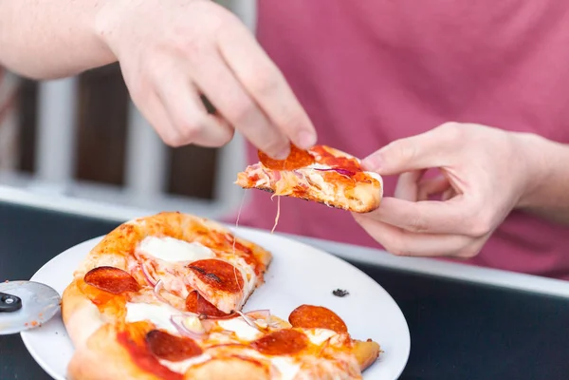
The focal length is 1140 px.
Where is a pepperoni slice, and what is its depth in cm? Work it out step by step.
Pixel: (317, 318)
Opposite edges: (290, 313), (345, 324)
Apparent size = √((345 − 290)² + (324 − 313)²) = 56 px
Actual size ≈ 4.3 cm
Distance from the camera = focal length × actual size / apparent size = 1140 × 4.3 / 56 = 87.5 cm
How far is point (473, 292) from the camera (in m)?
0.974
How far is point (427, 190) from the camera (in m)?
1.049
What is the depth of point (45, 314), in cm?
81.3
